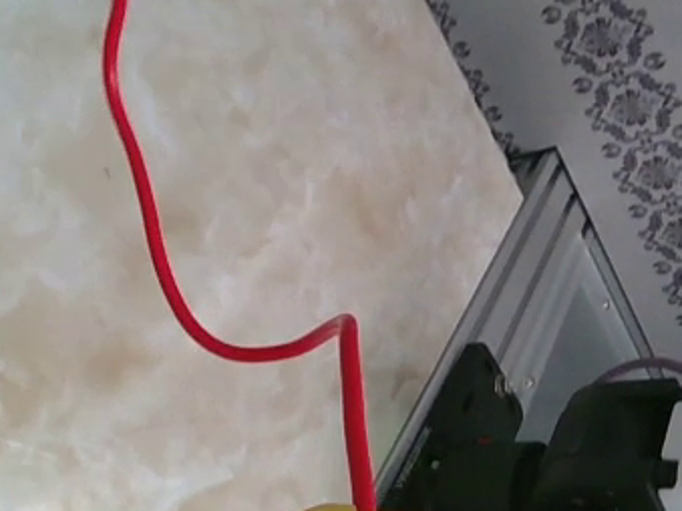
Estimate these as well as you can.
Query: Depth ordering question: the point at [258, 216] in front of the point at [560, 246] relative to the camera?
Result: yes
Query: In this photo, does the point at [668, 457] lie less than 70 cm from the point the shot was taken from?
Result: yes
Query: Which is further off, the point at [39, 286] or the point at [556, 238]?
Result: The point at [556, 238] is deeper.
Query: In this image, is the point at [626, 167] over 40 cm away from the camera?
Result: yes
